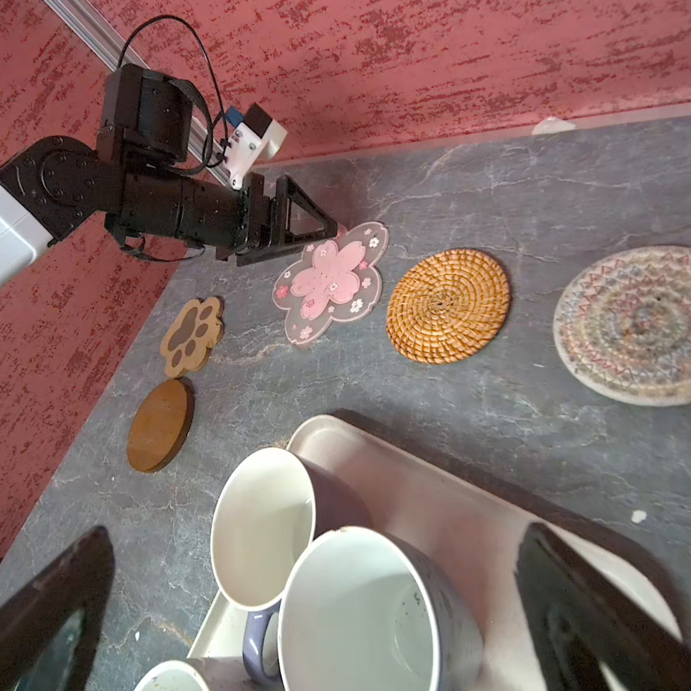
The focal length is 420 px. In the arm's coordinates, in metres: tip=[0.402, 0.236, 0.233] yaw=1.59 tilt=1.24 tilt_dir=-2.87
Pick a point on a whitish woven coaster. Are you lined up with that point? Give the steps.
Whitish woven coaster: pixel (662, 317)
Where the gripper would land if lowered straight down: (531, 629)
Gap right in the image ~ 0.128 m
Gap up in the image ~ 0.142 m
Image right, in the arm's axes = (cos(yaw), sin(yaw)) = (cos(1.59), sin(1.59)) = (-0.019, 1.000)
Image up, in the arm's axes = (-sin(yaw), cos(yaw)) = (-1.000, -0.019)
Move = gap right * image right + gap up * image up = 0.128 * (-0.019, 1.000) + 0.142 * (-1.000, -0.019) = (-0.144, 0.125) m
Target = tip + move = (0.402, 0.236) + (-0.144, 0.125) = (0.258, 0.361) m
Length of the move = sqrt((-0.144)**2 + 0.125**2) = 0.191 m
Lined up (within 0.02 m)? 0.191 >= 0.02, so no
